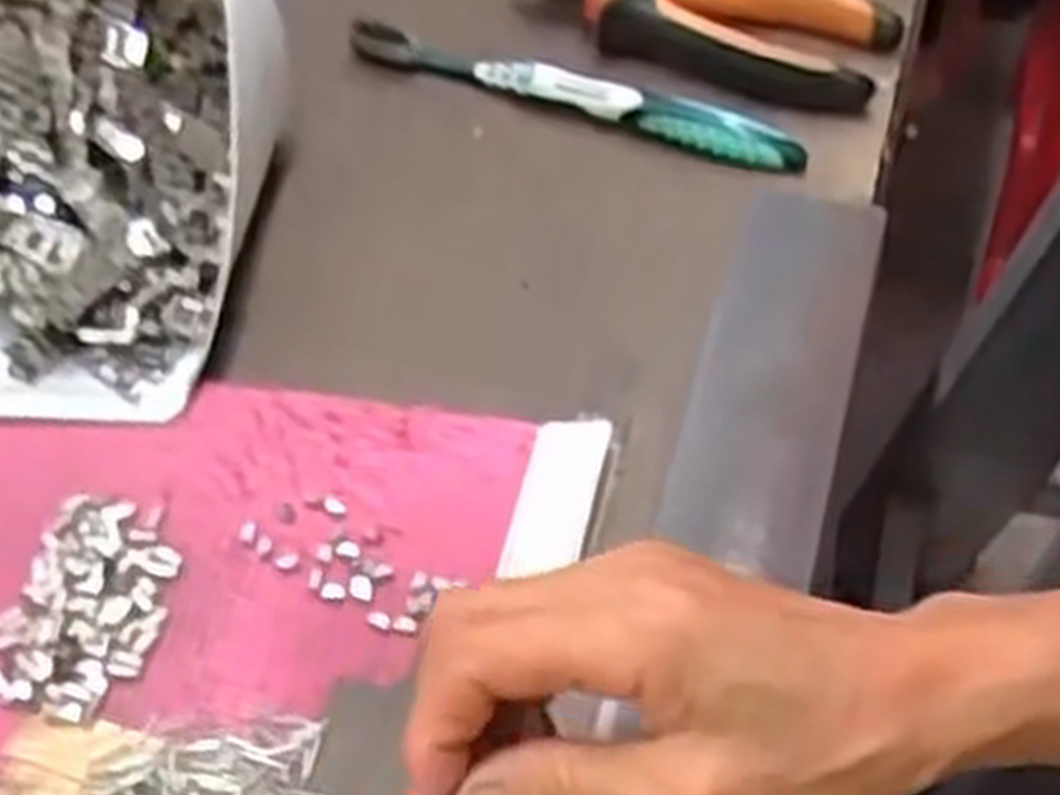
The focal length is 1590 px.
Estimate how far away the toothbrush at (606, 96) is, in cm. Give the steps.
Opposite edges: (350, 30), (808, 160)
Actual size across the view ~ 17.7 cm
Apparent size = sqrt((808 - 350)**2 + (160 - 30)**2) = 476 px
Depth = focal length * actual size / apparent size = 1590 * 17.7 / 476 = 59.1 cm
